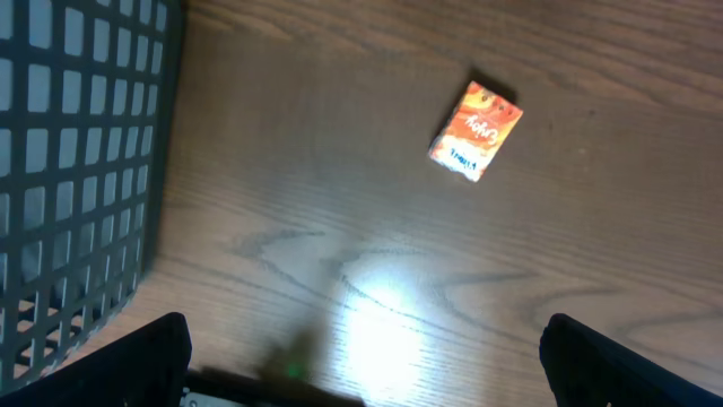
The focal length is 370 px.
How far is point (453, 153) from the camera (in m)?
0.324
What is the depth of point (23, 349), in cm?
24.1
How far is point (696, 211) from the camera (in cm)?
34.7
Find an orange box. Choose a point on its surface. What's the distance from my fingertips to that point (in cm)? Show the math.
Where the fingertips would meet: pixel (360, 334), depth ≈ 9.5 cm
Orange box: pixel (486, 117), depth ≈ 31.4 cm
Ahead = object depth - fingertip depth = 31.4 - 9.5 = 21.9 cm
Right of the fingertips ≈ 10.6 cm
Down from the fingertips ≈ -10.9 cm
Distance = sqrt(ahead^2 + right^2 + down^2) = sqrt(21.9^2 + 10.6^2 + (-10.9)^2) = 26.7 cm
